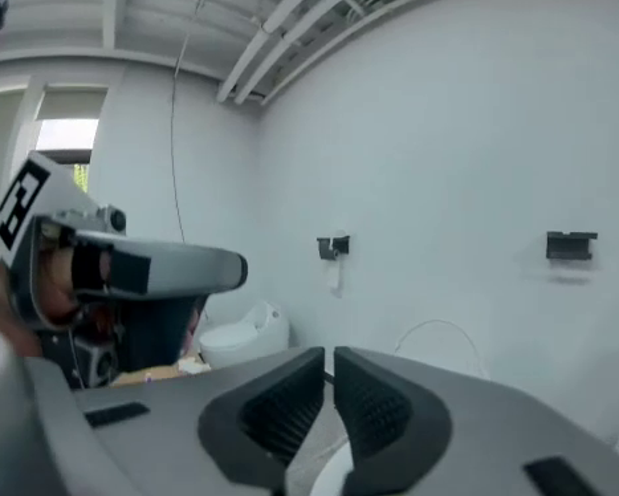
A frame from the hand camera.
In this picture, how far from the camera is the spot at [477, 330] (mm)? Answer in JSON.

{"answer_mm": 642}

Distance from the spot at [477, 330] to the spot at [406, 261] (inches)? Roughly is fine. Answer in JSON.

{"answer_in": 18}

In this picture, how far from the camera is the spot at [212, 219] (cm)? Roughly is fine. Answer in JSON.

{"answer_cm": 175}

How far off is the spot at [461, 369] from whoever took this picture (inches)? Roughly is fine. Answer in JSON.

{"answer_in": 18}

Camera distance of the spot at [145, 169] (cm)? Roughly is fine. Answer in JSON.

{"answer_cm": 138}

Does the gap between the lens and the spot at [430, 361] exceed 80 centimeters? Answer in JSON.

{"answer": false}

